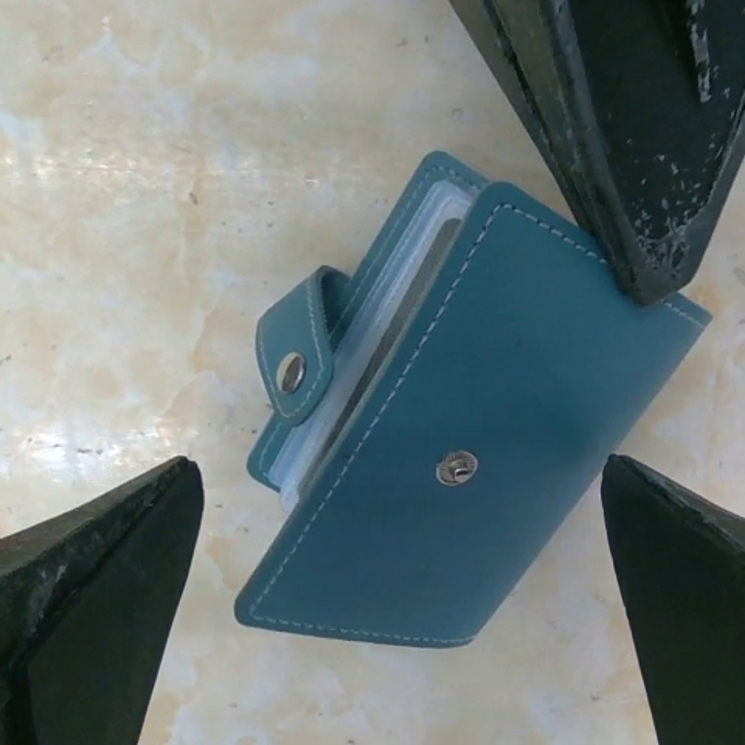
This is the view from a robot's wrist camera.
Input: Is the card holder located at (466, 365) less than 0.02 metres from where the fingers end? (yes/no)
Output: No.
